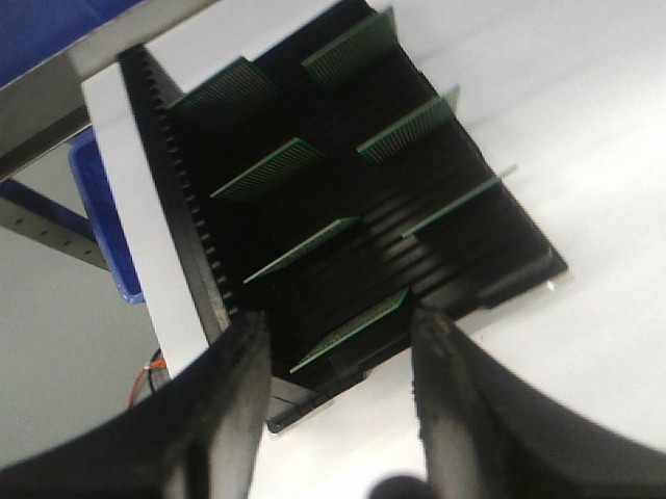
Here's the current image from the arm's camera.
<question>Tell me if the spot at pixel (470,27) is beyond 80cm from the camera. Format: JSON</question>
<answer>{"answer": false}</answer>
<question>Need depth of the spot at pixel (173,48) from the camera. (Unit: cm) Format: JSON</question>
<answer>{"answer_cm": 46.5}</answer>
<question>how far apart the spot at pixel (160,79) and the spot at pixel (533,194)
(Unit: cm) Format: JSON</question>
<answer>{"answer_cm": 25.8}</answer>
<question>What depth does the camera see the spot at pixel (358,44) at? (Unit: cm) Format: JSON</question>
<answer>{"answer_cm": 30.8}</answer>
